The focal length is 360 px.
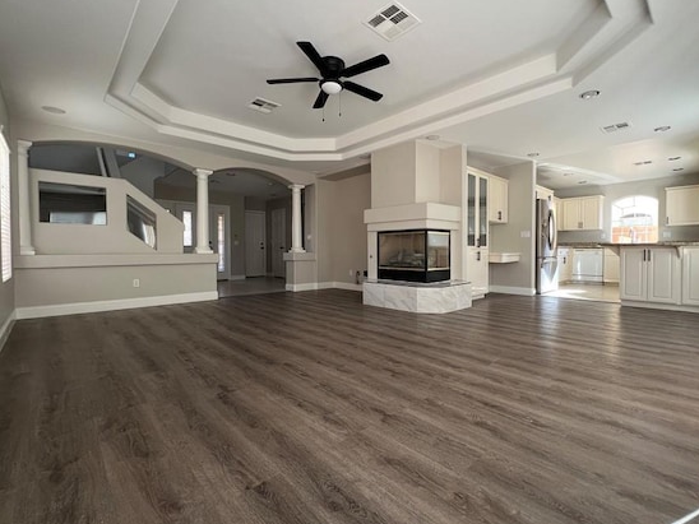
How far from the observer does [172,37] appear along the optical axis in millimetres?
3393

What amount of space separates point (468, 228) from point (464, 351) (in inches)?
132

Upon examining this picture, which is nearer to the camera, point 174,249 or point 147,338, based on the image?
point 147,338

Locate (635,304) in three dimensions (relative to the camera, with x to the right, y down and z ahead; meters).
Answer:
(4.53, 0.66, 5.41)

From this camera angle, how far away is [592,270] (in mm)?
9410

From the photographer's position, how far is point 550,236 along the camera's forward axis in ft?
23.6

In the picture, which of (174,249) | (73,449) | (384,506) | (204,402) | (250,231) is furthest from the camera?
(250,231)

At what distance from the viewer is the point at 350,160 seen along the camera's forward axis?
267 inches

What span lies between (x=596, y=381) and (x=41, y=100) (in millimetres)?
6112

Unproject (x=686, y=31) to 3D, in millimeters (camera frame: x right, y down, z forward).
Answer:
(2659, -1819, 2647)

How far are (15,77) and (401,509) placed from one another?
4.95m

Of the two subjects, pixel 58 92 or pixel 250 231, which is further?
pixel 250 231

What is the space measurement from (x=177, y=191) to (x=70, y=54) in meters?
6.97

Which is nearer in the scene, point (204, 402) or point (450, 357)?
point (204, 402)

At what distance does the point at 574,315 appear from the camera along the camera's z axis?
4.79 m

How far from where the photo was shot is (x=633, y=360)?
9.34ft

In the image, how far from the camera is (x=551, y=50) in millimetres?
3431

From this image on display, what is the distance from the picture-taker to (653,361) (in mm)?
2809

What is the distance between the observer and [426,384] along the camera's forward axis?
241 centimetres

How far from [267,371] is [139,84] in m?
3.87

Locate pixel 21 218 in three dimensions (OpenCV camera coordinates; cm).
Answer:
(-434, -58, 496)

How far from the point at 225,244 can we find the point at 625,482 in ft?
33.9

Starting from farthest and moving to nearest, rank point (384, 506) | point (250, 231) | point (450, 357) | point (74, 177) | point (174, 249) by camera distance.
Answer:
1. point (250, 231)
2. point (174, 249)
3. point (74, 177)
4. point (450, 357)
5. point (384, 506)
